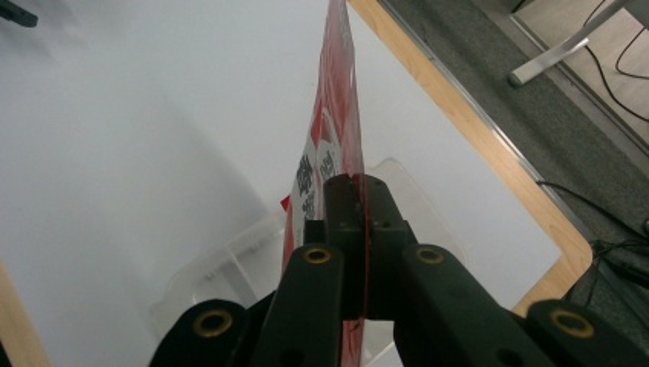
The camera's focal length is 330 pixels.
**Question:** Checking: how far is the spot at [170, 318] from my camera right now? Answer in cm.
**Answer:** 31.5 cm

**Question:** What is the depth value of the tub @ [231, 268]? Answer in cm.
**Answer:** 34.0 cm

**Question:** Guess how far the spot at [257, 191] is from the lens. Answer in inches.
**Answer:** 14.7 in

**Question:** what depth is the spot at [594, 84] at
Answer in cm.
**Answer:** 143.4 cm

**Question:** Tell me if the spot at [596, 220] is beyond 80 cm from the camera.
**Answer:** yes

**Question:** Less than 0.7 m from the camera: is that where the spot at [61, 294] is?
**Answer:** yes

